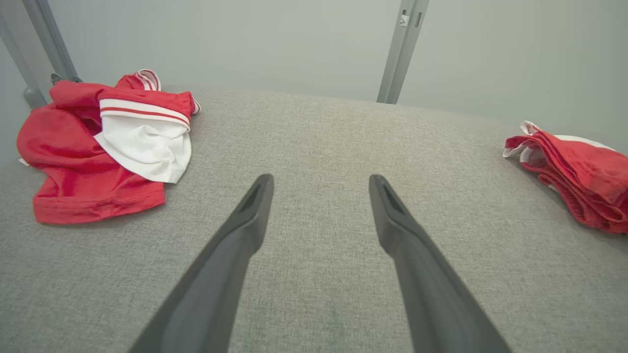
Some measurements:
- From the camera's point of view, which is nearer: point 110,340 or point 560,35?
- point 110,340
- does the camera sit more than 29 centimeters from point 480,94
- yep
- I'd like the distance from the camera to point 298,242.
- roughly 18.5 centimeters
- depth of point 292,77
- roughly 70.1 centimeters
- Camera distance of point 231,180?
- roughly 22.5 centimeters
